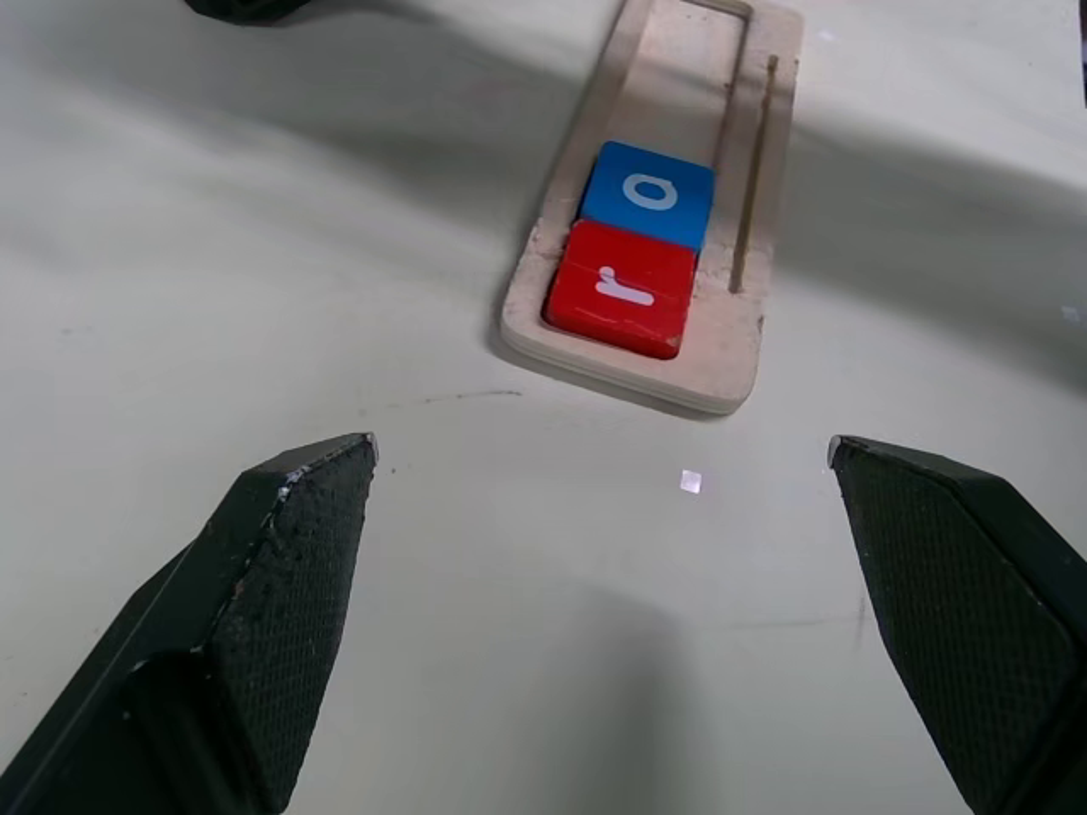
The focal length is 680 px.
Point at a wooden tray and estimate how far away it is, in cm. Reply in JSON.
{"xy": [681, 77], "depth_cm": 22.0}
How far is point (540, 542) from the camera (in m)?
0.138
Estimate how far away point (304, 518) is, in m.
0.076
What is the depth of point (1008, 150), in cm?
23.3
